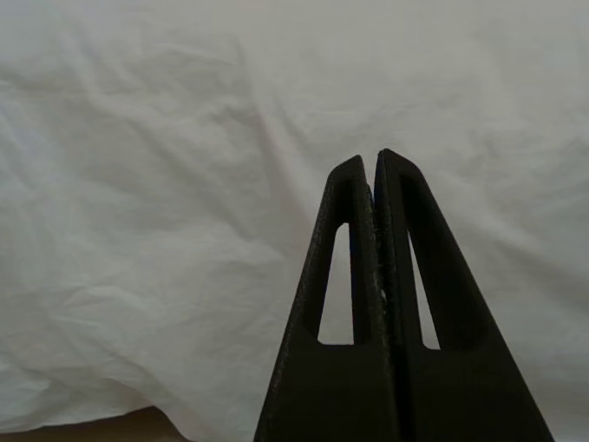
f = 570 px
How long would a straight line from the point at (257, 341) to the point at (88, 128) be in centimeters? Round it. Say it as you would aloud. twenty-two centimetres
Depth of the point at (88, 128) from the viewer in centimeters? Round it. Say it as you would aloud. forty-five centimetres
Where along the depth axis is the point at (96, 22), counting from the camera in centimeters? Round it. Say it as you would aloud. forty-five centimetres
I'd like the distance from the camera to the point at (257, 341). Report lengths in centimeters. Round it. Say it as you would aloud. forty-nine centimetres
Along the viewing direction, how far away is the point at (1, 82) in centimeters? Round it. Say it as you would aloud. forty-six centimetres
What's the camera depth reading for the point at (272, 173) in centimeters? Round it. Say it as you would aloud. forty-three centimetres
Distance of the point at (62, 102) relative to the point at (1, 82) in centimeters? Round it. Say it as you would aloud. five centimetres
